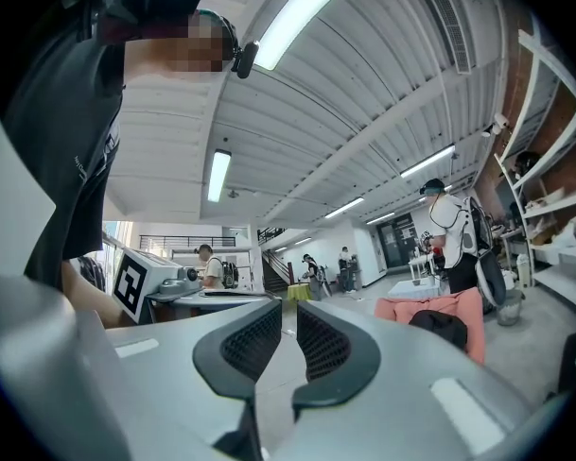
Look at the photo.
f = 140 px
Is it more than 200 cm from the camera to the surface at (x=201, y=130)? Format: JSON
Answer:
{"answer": false}
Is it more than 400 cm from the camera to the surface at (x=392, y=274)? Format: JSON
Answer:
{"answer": true}
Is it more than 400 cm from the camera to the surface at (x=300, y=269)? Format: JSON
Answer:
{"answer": true}
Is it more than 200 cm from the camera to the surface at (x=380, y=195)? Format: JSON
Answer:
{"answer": true}
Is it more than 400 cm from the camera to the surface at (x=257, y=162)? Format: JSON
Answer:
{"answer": false}
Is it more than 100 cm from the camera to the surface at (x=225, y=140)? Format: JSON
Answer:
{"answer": true}
